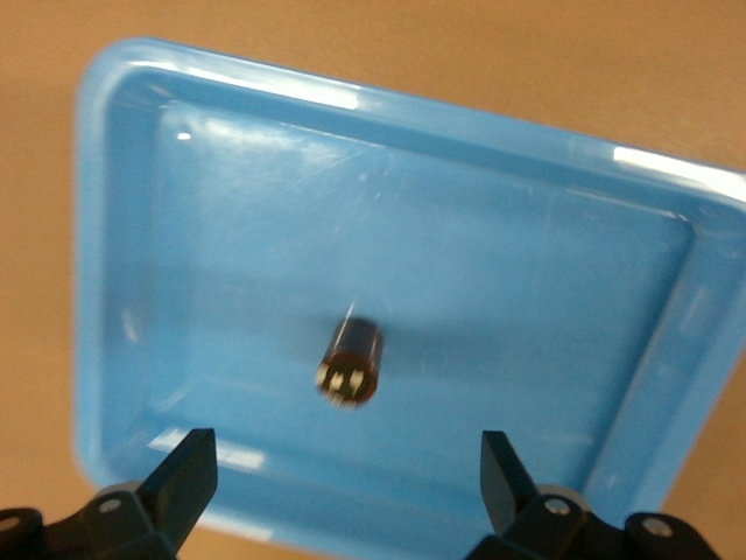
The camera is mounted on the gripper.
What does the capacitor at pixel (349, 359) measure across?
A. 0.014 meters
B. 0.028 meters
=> B
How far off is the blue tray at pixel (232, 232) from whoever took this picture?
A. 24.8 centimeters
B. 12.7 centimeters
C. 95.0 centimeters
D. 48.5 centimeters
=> A
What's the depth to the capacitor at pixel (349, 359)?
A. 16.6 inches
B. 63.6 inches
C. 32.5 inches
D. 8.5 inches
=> D
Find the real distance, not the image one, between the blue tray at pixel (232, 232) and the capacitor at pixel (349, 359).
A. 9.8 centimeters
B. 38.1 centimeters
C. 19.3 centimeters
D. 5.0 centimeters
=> A
